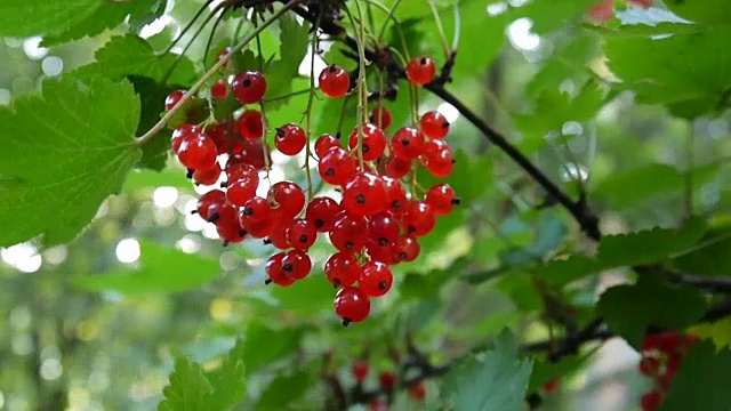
Could you tell me the width of the red currant bunch at <344, 167> in mm? Format: JSON
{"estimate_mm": 58}
Which is nearer to the camera, would you say: the serrated green leaf at <624, 252> or the red currant bunch at <344, 167>? Format: JSON
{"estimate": "red currant bunch"}
I need the actual distance from the serrated green leaf at <624, 252> to the red currant bunch at <344, 167>, not the on-screen one. Use mm. Format: JSON
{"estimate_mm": 99}
